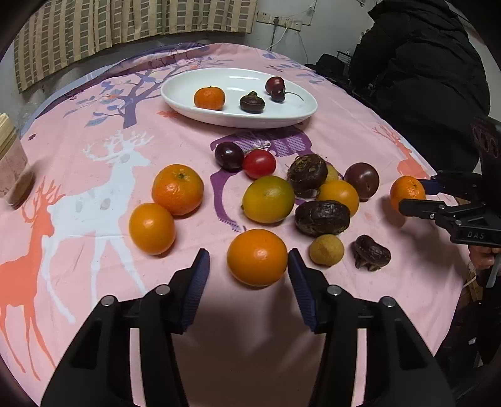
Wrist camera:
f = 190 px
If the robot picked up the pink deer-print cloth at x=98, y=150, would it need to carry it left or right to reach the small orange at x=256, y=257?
right
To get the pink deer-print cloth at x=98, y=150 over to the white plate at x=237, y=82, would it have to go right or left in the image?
right
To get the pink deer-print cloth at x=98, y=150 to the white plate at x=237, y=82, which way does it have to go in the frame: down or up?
up
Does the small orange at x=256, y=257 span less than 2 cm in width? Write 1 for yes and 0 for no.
0
